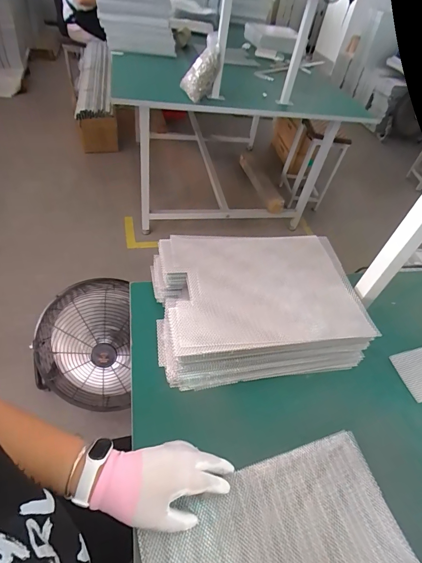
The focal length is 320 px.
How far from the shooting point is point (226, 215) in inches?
69.28

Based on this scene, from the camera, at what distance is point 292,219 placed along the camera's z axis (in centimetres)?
188.0

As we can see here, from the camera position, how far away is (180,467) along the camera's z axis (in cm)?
39.4

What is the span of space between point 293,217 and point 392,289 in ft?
3.996

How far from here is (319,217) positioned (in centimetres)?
209.0

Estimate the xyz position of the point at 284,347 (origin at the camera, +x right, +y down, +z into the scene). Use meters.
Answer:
(0.114, 0.103, 0.505)

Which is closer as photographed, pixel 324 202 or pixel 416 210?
pixel 416 210

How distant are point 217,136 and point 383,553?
2.211 m

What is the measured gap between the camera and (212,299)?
1.758 ft

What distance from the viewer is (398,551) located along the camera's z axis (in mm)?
407

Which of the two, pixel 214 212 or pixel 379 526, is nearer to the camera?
pixel 379 526

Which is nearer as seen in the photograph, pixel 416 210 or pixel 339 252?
pixel 416 210

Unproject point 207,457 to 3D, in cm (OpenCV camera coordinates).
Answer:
(-0.5, 23.0, 42.2)

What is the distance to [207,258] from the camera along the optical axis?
603mm

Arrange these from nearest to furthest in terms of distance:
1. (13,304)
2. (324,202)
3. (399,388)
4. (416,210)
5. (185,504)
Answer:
(185,504) < (416,210) < (399,388) < (13,304) < (324,202)

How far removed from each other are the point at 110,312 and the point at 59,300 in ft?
0.629

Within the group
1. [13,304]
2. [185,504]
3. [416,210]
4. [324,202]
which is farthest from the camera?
[324,202]

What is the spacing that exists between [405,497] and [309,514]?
5.95 inches

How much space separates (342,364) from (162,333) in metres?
0.322

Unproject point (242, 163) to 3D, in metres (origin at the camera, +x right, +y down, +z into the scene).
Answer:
(0.211, -0.784, 2.157)

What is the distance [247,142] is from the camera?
2265mm

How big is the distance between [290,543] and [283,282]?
381 millimetres

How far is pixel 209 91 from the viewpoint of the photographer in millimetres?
1245
